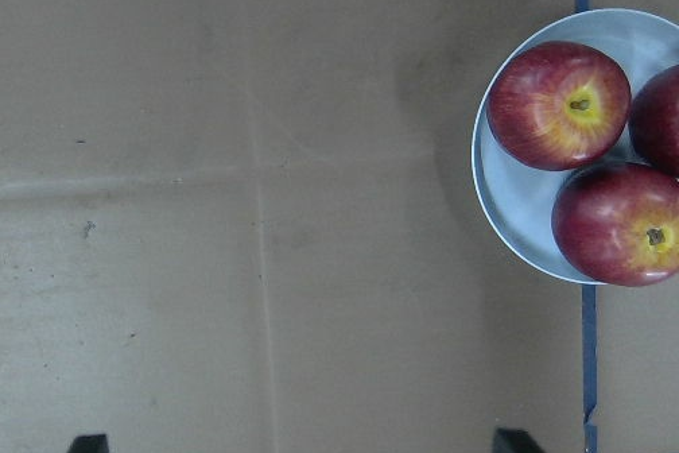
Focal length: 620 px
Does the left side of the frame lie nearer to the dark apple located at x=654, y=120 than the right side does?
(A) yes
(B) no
(B)
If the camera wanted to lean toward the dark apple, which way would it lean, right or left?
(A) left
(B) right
(B)
